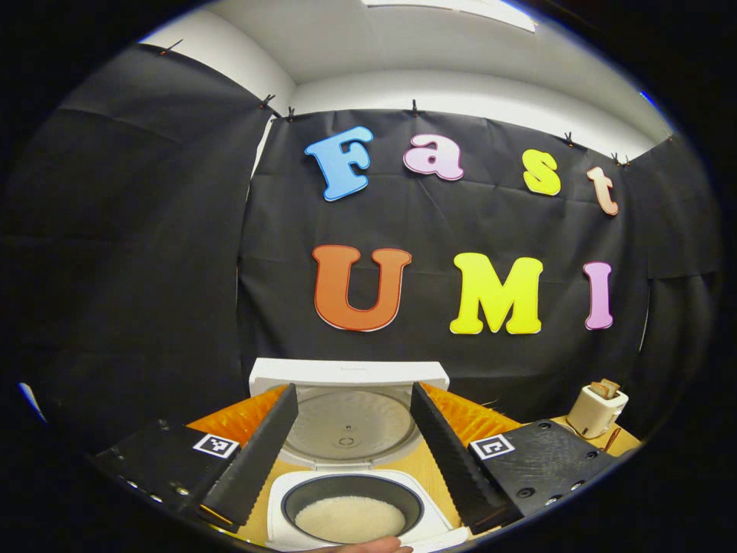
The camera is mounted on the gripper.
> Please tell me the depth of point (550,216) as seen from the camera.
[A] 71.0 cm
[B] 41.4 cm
A
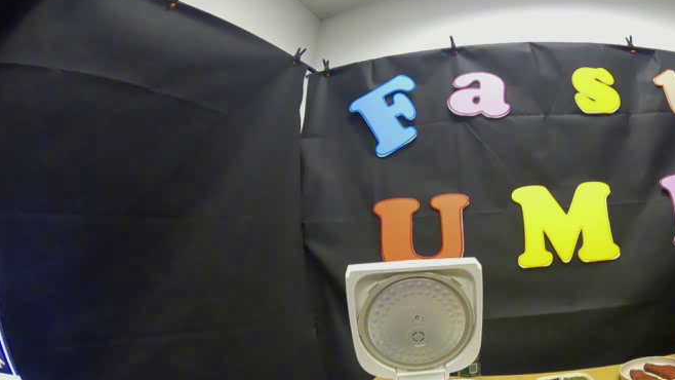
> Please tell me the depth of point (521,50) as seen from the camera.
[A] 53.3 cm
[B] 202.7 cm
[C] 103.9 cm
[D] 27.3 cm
C
